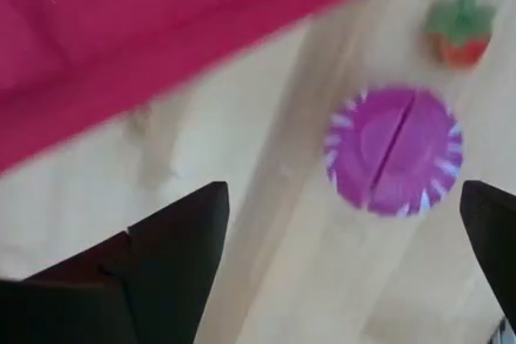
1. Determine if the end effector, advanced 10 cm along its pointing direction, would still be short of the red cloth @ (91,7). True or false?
False.
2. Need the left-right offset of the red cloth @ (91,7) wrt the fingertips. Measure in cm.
From here, 9.0 cm to the left.
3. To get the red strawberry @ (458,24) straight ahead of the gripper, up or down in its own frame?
It's up in the gripper's frame.
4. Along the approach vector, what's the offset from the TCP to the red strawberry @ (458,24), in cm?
About 6.9 cm.
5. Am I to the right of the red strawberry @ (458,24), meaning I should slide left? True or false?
False.
